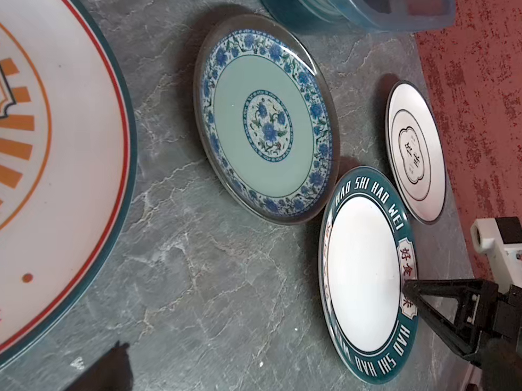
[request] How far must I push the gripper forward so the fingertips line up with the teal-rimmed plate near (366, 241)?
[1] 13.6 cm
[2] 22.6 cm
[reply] 2
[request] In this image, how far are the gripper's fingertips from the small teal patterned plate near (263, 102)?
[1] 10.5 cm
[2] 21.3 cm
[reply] 2
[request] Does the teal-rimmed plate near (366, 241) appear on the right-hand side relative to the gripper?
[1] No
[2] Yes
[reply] 2
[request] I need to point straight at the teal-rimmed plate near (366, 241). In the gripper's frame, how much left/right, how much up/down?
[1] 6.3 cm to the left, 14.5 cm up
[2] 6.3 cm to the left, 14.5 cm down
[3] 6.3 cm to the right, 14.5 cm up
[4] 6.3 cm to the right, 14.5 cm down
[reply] 4
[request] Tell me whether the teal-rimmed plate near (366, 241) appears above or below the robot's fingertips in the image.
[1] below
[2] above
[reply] 2
